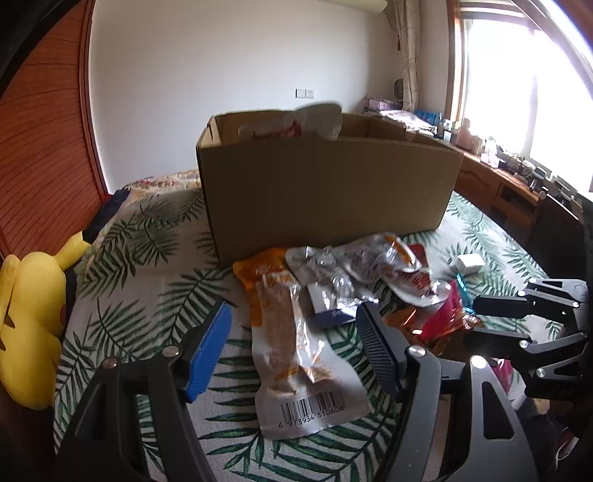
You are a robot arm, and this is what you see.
Checking: how far is pixel (232,258) from my camera right now (millimetres)?
218
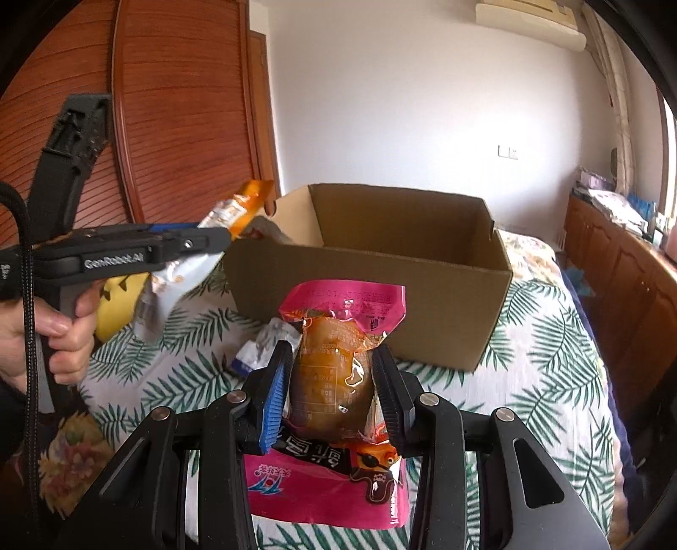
Checking: how far is pixel (216,78) from my camera right now (millimetres)?
812
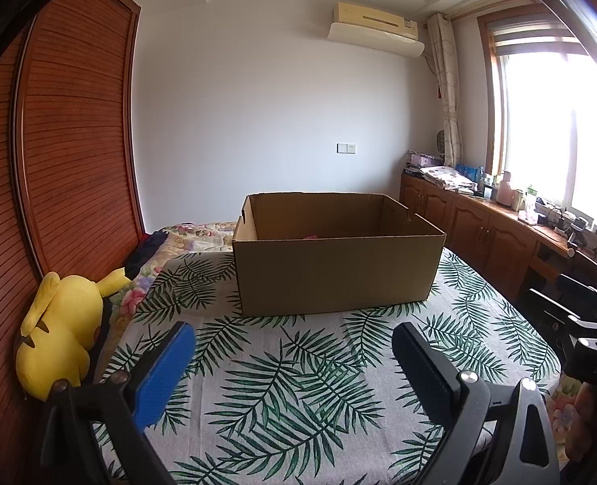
Checking: how far is pixel (221,427) from my camera right now (millimetres)?
184
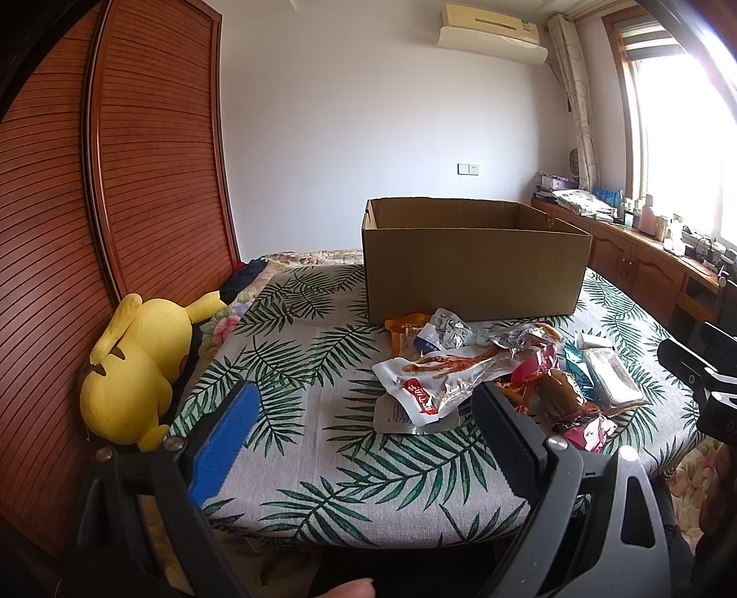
Checking: how far is pixel (339,440) from my camera right now (millimetres)?
207
